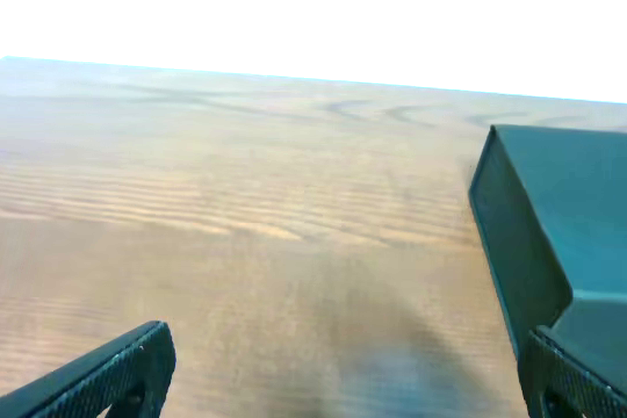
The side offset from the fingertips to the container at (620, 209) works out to 7.3 inches right.
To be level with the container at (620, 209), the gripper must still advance 6.1 inches.
